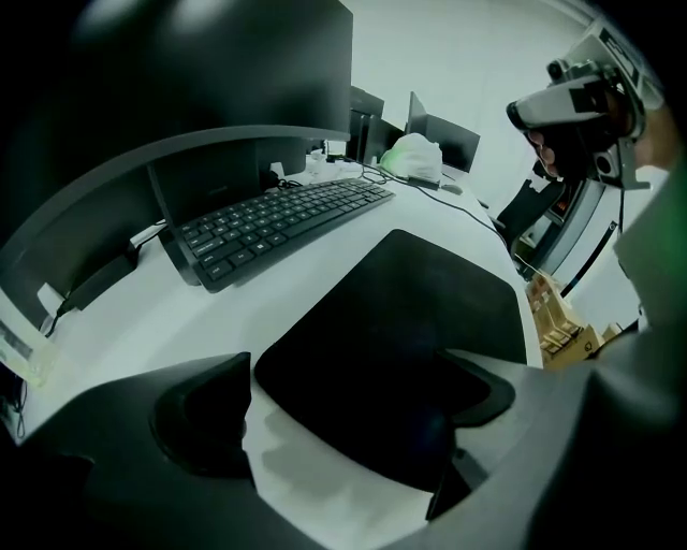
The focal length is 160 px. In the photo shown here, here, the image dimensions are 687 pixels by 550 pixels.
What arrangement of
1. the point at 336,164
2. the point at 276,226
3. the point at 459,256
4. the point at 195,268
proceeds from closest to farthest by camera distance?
the point at 195,268 → the point at 276,226 → the point at 459,256 → the point at 336,164

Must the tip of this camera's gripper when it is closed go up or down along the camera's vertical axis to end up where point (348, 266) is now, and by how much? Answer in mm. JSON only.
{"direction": "up", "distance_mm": 61}

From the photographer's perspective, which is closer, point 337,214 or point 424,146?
point 337,214

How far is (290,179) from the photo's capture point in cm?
39.0

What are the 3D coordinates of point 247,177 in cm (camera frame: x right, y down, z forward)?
(-16.8, -16.7, 23.1)

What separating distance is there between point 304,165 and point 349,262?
46.8 centimetres

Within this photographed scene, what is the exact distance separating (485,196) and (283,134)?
201.0 centimetres

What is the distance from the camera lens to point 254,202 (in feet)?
0.652

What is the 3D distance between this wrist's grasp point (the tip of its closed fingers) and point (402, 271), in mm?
99

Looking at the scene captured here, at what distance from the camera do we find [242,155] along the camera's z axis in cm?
20.0

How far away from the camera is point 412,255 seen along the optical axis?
0.641 ft

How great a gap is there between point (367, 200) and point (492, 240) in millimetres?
300

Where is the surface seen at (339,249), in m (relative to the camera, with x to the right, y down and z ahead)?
(-0.006, -0.030, 0.192)

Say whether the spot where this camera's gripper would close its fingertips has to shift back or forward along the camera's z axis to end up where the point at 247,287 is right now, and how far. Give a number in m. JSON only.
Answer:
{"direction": "forward", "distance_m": 0.027}

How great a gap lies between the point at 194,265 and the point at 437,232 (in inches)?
13.44

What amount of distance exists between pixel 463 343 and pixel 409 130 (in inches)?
39.83

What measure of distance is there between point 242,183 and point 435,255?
32.5 centimetres

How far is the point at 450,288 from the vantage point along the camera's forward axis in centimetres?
15.8

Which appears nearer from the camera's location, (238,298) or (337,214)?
(238,298)

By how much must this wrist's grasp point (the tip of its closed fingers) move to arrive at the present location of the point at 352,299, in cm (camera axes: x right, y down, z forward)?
(-0.1, -3.2, 2.7)

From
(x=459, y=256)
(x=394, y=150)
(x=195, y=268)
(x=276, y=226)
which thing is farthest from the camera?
(x=394, y=150)

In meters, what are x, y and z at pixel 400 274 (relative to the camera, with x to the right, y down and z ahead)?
(0.060, 0.000, 0.166)

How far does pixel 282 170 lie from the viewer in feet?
1.200

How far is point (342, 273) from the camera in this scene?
0.163 m

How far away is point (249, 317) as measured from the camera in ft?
0.382

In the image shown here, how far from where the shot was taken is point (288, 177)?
0.407m

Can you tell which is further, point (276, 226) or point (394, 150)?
point (394, 150)
